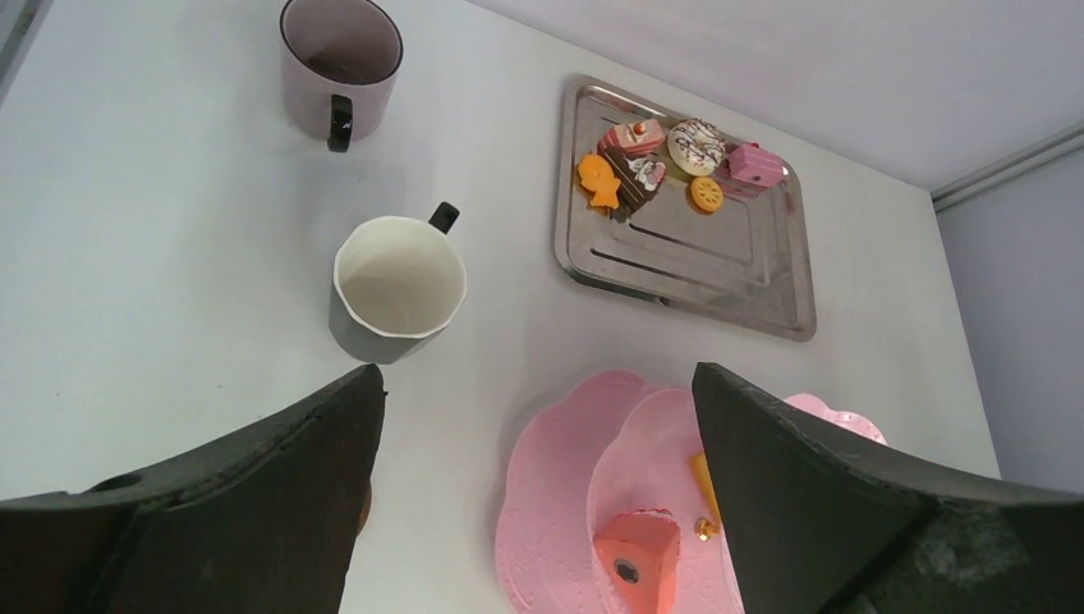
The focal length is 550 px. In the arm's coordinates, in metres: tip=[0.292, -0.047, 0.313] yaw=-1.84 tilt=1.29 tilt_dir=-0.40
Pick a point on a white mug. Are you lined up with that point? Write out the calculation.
White mug: pixel (400, 271)
Spot straight below the gripper: (372, 473)
Gap right in the image: about -0.003 m
Gap up in the image: about 0.140 m
Image right, in the arm's axes = (cos(yaw), sin(yaw)) = (cos(-1.84), sin(-1.84)) = (-0.266, -0.964)
Image up, in the arm's axes = (-sin(yaw), cos(yaw)) = (0.964, -0.266)
Move = gap right * image right + gap up * image up = -0.003 * (-0.266, -0.964) + 0.140 * (0.964, -0.266) = (0.136, -0.034) m
Target = tip + move = (0.292, -0.047) + (0.136, -0.034) = (0.428, -0.081) m
Distance to move = sqrt(0.136^2 + (-0.034)^2) = 0.140 m
Lined up (within 0.02 m)? 0.140 >= 0.02, so no
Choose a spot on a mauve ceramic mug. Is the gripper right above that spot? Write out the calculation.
Mauve ceramic mug: pixel (340, 32)
Spot straight below the gripper: (372, 473)
Gap right in the image: about -0.074 m
Gap up in the image: about 0.345 m
Image right, in the arm's axes = (cos(yaw), sin(yaw)) = (cos(-1.84), sin(-1.84)) = (-0.266, -0.964)
Image up, in the arm's axes = (-sin(yaw), cos(yaw)) = (0.964, -0.266)
Move = gap right * image right + gap up * image up = -0.074 * (-0.266, -0.964) + 0.345 * (0.964, -0.266) = (0.352, -0.020) m
Target = tip + move = (0.292, -0.047) + (0.352, -0.020) = (0.644, -0.067) m
Distance to move = sqrt(0.352^2 + (-0.020)^2) = 0.353 m
Lined up (within 0.02 m)? 0.353 >= 0.02, so no
